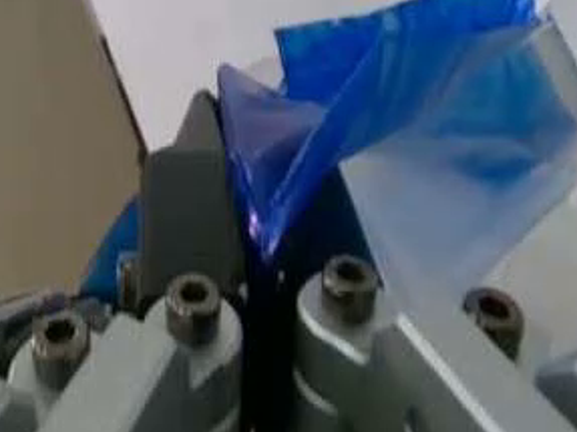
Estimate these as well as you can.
[INFO] further back: the point at x=141, y=428 or the point at x=169, y=189: The point at x=169, y=189
[INFO] point-to-point distance the point at x=212, y=310–the point at x=141, y=428: 2.1 centimeters
[INFO] the point at x=212, y=248 distance from viewpoint: 10.6 centimeters
[INFO] the point at x=169, y=189 to the point at x=212, y=248 straight line: 1.3 centimeters
[INFO] depth reading for the point at x=212, y=310: 9.0 centimeters
